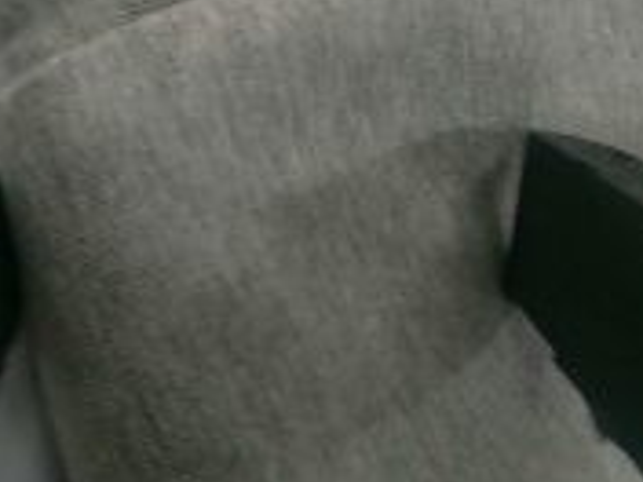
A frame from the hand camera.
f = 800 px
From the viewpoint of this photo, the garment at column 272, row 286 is 83 millimeters away.
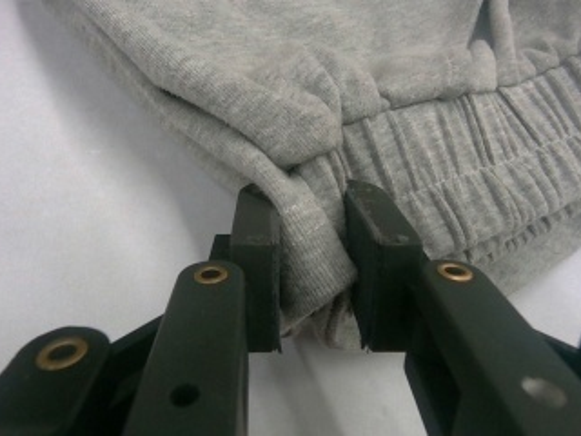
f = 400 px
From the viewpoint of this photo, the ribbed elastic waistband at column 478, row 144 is 115 millimeters away.
